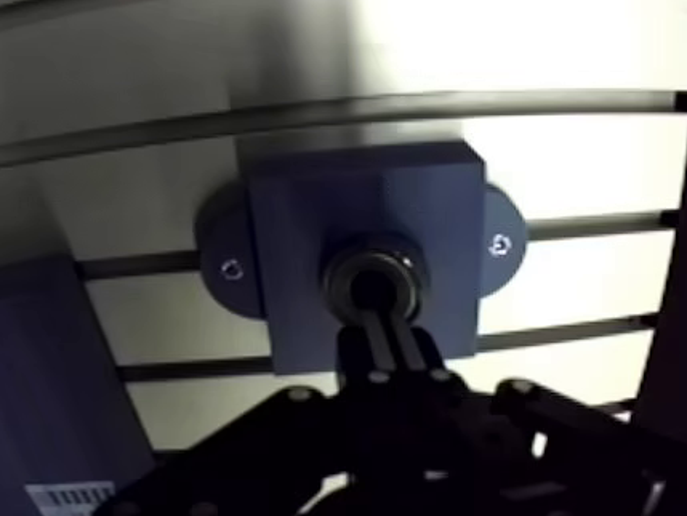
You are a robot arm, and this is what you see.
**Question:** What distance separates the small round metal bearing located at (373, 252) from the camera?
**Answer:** Roughly 190mm from the viewpoint.

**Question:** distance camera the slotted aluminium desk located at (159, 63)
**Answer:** I'd say 188mm.

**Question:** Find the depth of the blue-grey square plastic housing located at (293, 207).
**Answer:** Approximately 189mm.

